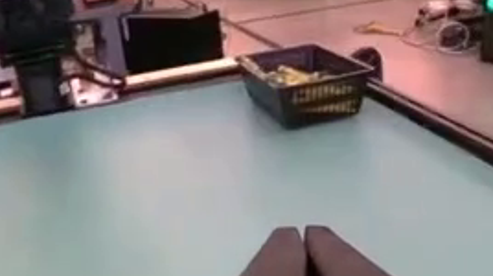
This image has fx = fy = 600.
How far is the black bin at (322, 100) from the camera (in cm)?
68.3
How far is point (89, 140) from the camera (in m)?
0.67
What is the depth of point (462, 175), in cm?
50.0
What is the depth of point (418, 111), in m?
0.62
